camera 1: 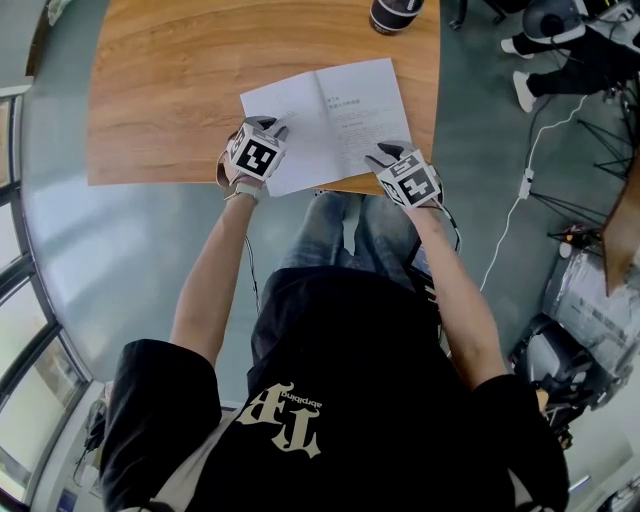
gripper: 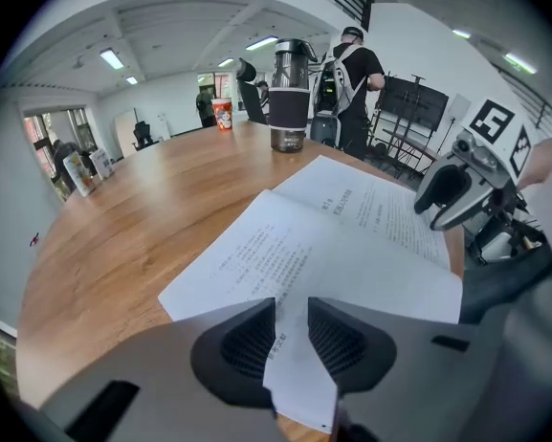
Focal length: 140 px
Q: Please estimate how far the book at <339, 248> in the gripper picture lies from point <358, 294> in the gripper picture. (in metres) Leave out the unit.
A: 0.049
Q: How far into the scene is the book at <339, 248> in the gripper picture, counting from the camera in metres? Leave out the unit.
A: 0.138
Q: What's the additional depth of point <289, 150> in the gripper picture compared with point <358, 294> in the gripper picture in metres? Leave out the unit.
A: 0.225
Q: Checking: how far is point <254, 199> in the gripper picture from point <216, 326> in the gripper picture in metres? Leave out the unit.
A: 0.159
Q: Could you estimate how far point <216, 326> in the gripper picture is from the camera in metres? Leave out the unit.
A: 0.062
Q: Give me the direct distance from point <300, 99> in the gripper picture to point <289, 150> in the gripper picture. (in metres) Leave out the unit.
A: 0.118
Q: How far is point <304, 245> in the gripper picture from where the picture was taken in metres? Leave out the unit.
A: 0.142
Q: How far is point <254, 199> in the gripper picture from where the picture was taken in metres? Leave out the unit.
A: 0.197
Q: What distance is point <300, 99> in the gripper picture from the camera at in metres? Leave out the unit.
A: 0.246
